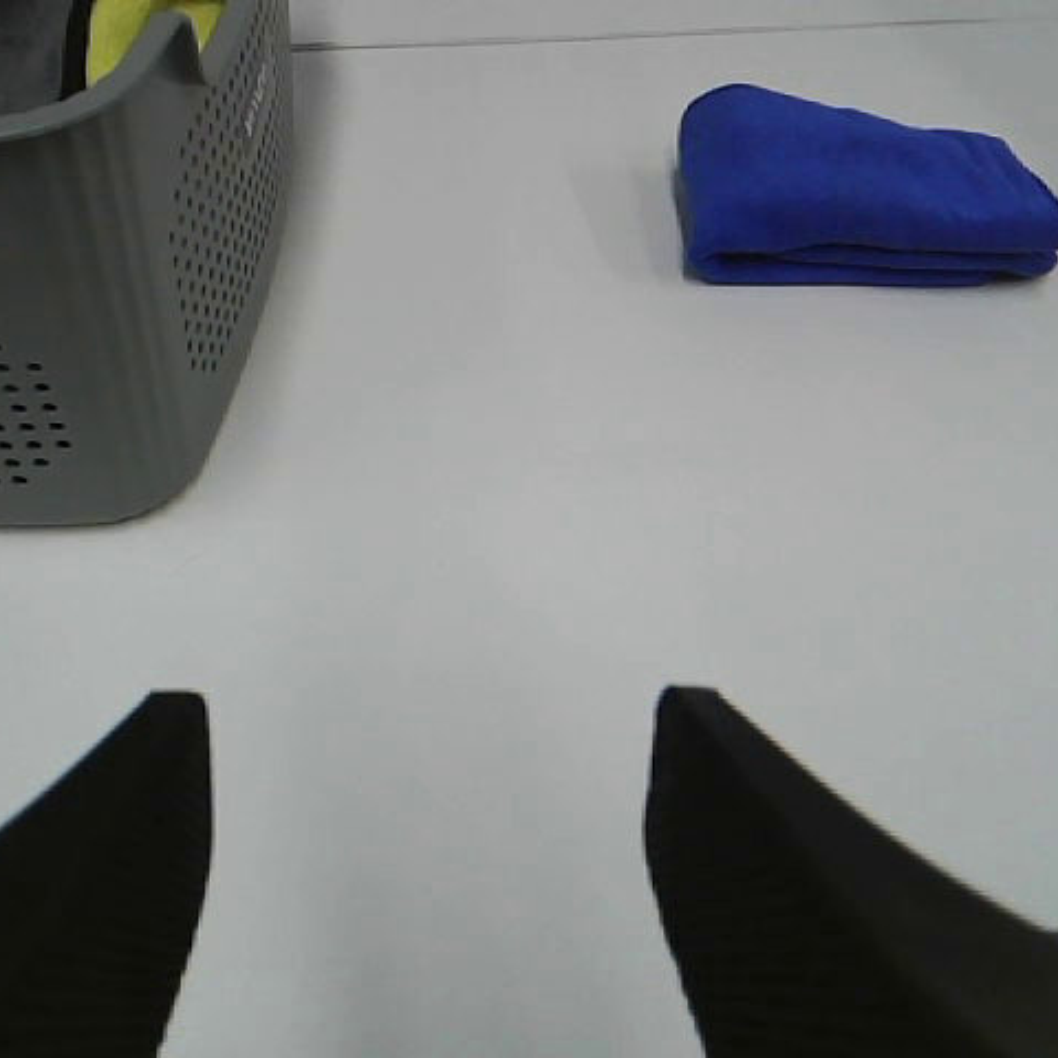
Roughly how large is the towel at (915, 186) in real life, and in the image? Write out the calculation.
Physical size ≈ 17.8 cm
Opposite edges: (683, 183), (1047, 188)
Size in pixels = √((1047 − 683)² + (188 − 183)²) = 364 px
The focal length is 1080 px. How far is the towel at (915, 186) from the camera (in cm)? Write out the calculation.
Depth = focal length × physical size / size in pixels = 1080 × 17.8 / 364 = 52.8 cm
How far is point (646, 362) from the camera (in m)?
0.52
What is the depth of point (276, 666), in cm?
41.3
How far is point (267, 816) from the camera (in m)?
0.38
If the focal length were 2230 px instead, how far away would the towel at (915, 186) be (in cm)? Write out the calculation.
Depth = focal length × physical size / size in pixels = 2230 × 17.8 / 364 = 109.0 cm
